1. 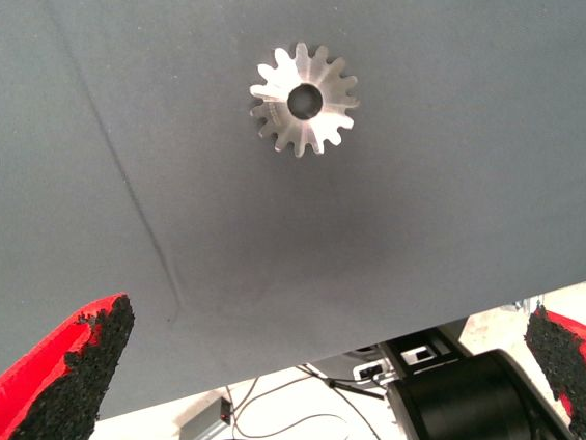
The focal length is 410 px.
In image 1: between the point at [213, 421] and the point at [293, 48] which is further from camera The point at [213, 421]
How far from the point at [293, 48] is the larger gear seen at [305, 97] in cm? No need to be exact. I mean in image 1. 4cm
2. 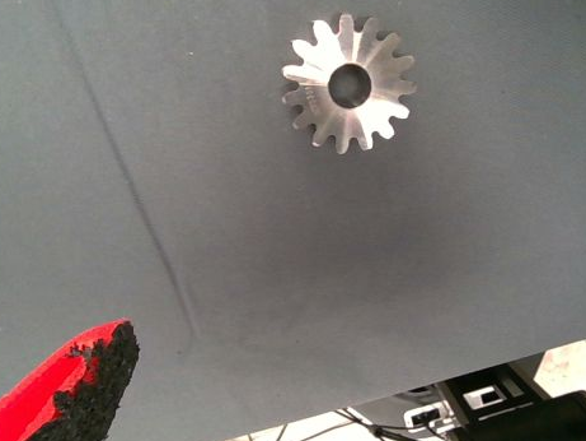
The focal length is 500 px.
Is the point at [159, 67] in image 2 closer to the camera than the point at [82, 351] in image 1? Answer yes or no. No
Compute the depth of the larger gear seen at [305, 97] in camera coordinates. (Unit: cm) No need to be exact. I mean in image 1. 19cm
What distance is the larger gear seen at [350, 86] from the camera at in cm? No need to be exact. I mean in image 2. 19cm
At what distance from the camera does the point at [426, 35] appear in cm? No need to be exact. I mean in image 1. 21cm
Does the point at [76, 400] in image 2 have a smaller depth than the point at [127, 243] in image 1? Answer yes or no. Yes
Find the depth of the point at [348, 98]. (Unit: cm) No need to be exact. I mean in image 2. 19cm
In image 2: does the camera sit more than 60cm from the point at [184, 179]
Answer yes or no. No
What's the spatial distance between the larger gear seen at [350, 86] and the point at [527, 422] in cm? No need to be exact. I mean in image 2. 51cm
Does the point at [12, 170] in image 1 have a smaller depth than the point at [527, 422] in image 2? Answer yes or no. Yes
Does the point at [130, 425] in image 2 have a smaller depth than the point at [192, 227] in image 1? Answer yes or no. No
